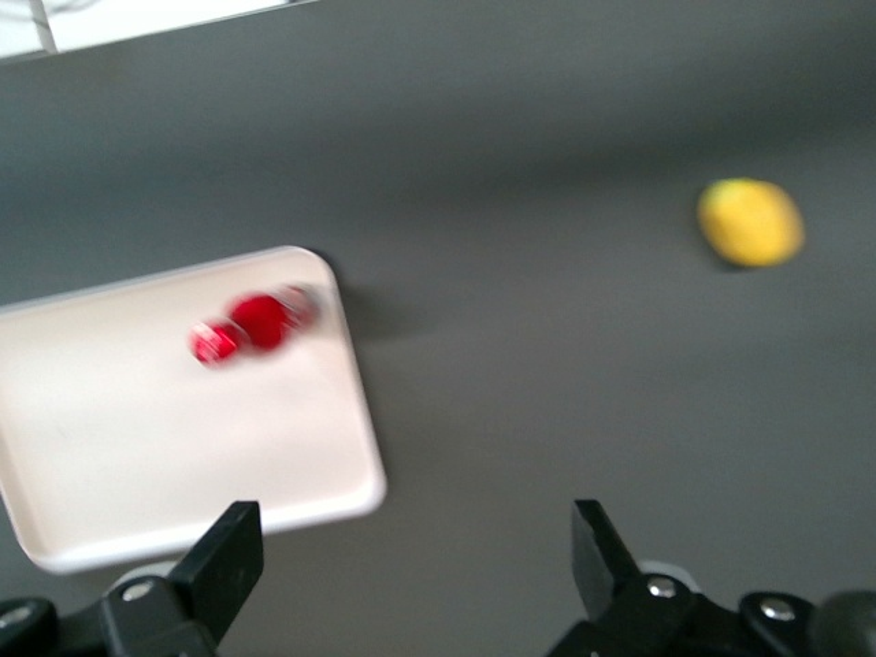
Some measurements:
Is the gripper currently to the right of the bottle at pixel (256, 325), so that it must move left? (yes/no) Yes.
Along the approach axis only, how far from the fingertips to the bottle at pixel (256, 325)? 22.5 centimetres.
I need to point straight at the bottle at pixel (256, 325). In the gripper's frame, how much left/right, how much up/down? 12.5 centimetres left, 2.8 centimetres up.
